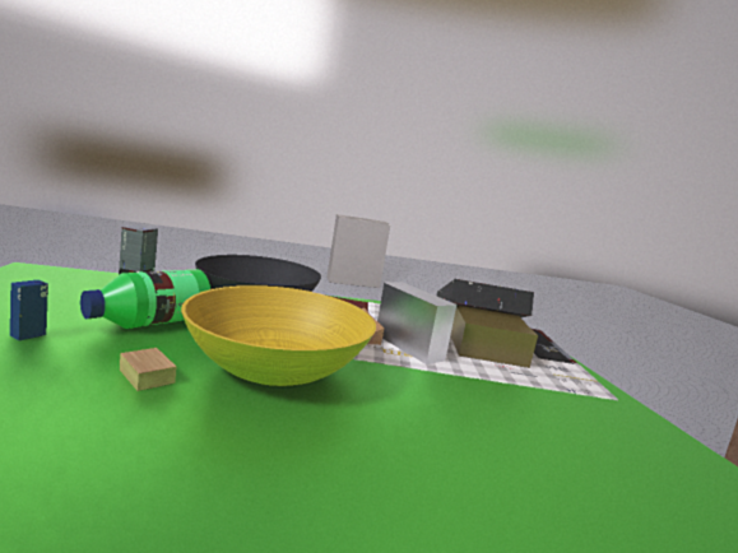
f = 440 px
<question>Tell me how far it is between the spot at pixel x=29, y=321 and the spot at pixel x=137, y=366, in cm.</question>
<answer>Approx. 14.1 cm.</answer>
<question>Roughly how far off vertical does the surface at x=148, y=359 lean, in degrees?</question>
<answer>Approx. 90 deg.</answer>
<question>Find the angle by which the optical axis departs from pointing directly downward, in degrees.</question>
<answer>Approx. 78 deg.</answer>
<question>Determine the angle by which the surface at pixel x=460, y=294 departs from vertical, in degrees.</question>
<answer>Approx. 21 deg.</answer>
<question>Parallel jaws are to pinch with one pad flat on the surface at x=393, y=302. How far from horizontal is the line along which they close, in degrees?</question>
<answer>Approx. 0 deg.</answer>
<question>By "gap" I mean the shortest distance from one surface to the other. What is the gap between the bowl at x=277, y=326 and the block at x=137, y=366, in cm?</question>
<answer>Approx. 2.5 cm.</answer>
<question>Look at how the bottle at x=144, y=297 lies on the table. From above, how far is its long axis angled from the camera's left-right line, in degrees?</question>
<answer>Approx. 50 deg.</answer>
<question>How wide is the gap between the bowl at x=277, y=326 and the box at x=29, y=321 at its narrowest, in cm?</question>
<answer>Approx. 13.4 cm.</answer>
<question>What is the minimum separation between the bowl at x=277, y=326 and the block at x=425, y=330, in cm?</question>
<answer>Approx. 7.5 cm.</answer>
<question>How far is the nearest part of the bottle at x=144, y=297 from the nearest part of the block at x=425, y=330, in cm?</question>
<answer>Approx. 21.4 cm.</answer>
